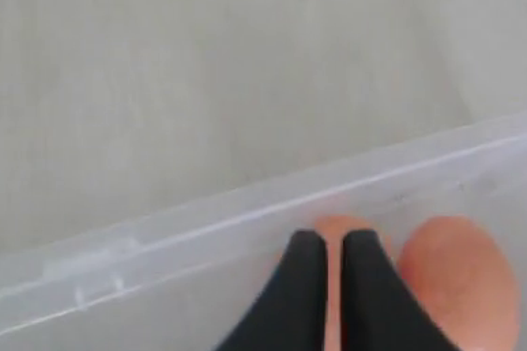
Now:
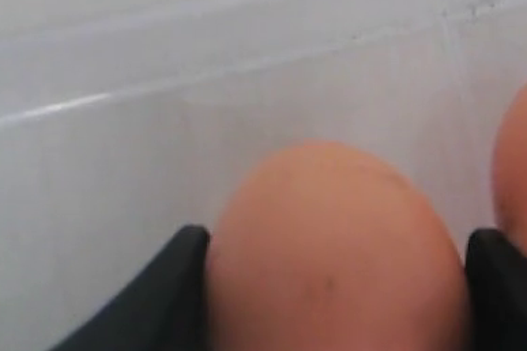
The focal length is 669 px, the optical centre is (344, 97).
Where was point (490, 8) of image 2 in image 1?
[405, 200]
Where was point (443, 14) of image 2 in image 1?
[380, 205]
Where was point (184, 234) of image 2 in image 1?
on the gripper
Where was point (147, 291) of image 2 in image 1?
on the gripper
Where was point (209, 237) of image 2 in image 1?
on the gripper
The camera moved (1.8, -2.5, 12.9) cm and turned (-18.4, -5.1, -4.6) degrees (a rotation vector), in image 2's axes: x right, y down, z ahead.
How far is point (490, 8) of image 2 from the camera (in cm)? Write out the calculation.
Same point in image 1: (405, 200)
Lens distortion: small
Without the rotation = (405, 200) rotated by (18.4, 5.1, 4.6) degrees = (466, -10)
Disparity in x = 466 − 490 = -24 px
Pixels from centre = 466 − 344 = 122 px
Depth = (focal length × move right − pixels from centre × move ahead) / disparity = (669 × 1.8 − 122 × 12.9) / (-24) = (1204.2 − 1573.8) / (-24) = -369.6 / (-24) = 15.4 cm
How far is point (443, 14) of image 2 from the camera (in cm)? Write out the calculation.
Same point in image 1: (380, 205)
Lens distortion: small
Without the rotation = (380, 205) rotated by (18.4, 5.1, 4.6) degrees = (440, -7)
Disparity in y = -7 − 14 = -21 px
Pixels from centre = -7 − 97 = -104 px
Depth = (focal length × move down − pixels from centre × move ahead) / disparity = (669 × (-2.5) − (-104) × 12.9) / (-21) = (-1672.5 − (-1341.6)) / (-21) = -330.9 / (-21) = 15.8 cm
